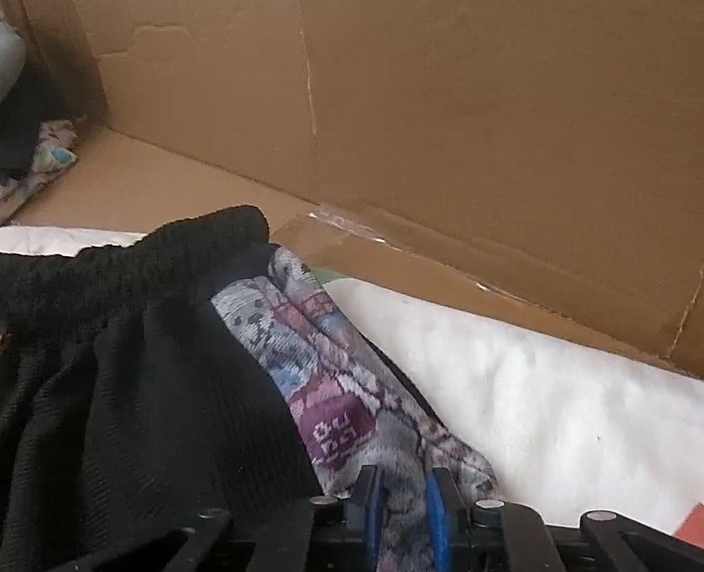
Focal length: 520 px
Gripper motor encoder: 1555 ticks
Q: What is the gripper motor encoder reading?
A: The gripper motor encoder reads 1555 ticks.
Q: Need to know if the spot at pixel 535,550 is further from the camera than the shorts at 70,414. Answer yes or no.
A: no
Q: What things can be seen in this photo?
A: A black garment, a patterned sock-like cloth, a white sheet, brown cardboard, more cloth at the left edge, and a gripper.
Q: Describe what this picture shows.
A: A gripper with blue-lined fingers is at a colorful patterned sock-like cloth lying on a black garment with a gathered waistband, on a white sheet beside brown cardboard.
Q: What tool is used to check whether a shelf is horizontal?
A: A spirit level
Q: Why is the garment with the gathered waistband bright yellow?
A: It isn't yellow; the garment with the gathered waistband is black.
